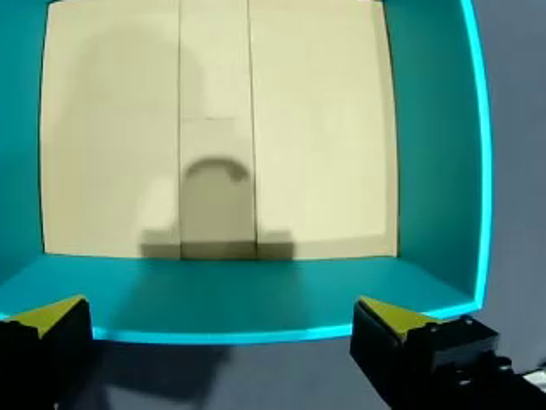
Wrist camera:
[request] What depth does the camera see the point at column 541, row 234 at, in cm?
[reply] Around 39.5 cm.
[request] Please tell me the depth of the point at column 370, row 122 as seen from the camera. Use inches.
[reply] Around 13.5 in.
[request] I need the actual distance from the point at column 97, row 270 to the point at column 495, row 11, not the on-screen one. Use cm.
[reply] Around 54.0 cm.
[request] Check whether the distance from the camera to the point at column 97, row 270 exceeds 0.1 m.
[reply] Yes.
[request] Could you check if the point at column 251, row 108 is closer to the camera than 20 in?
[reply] Yes.
